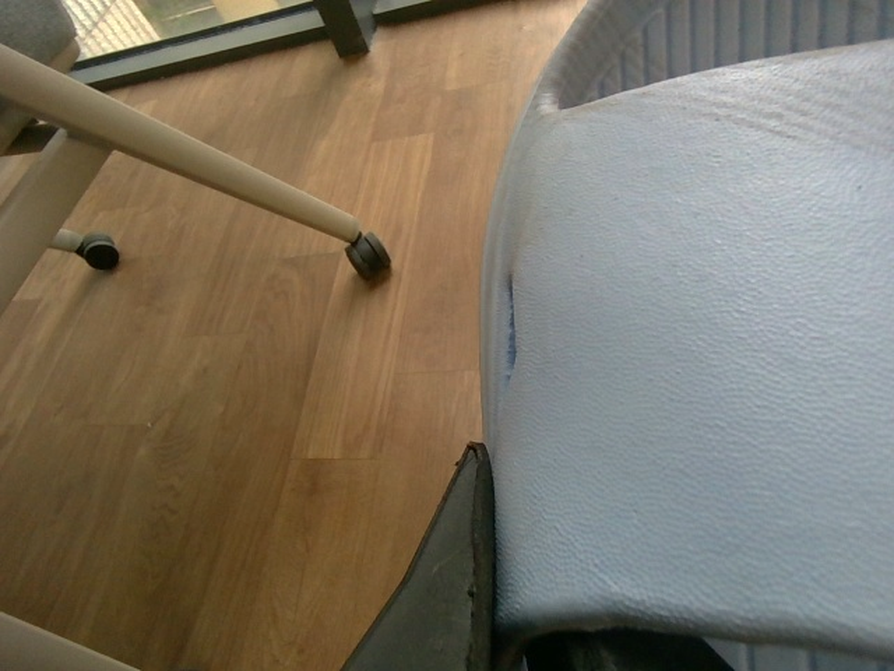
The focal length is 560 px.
How wide is the castor seen at <366, 255> where the fingers would close on it?
A) 21 mm
B) 45 mm
C) 96 mm
B)

